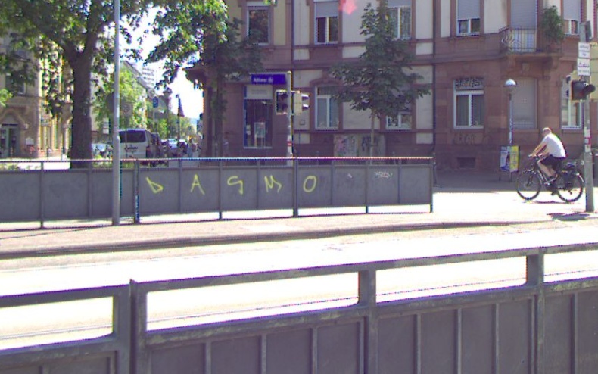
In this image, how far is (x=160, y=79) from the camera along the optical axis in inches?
1209

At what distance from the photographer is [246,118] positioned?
42.4 metres

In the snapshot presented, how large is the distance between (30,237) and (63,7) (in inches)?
505

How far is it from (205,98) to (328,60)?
8.49 meters

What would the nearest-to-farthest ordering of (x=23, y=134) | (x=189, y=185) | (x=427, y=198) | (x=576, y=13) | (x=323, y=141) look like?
(x=189, y=185)
(x=427, y=198)
(x=576, y=13)
(x=323, y=141)
(x=23, y=134)

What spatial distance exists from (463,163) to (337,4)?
29.0ft

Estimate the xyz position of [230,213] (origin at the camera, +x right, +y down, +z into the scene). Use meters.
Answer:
(-1.14, 0.41, 12.52)

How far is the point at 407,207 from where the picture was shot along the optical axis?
1391 cm

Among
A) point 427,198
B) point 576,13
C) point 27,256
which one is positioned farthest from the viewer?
point 576,13

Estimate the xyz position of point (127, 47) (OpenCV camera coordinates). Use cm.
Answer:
(-452, -354, 1953)

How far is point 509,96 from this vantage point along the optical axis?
30.1m

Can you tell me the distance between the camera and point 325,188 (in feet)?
44.2

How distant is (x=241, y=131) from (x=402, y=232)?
937 inches

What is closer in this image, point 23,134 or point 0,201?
point 0,201

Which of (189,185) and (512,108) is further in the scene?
(512,108)

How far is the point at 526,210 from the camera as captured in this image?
44.9ft

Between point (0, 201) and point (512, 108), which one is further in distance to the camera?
point (512, 108)

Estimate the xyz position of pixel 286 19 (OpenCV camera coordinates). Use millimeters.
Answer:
(-559, -7438, 33937)

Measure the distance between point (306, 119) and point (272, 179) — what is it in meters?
21.2

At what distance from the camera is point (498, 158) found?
26.9m

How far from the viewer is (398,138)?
106 feet

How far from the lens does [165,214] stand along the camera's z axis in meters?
12.3

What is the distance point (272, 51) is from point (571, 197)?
19.3 m
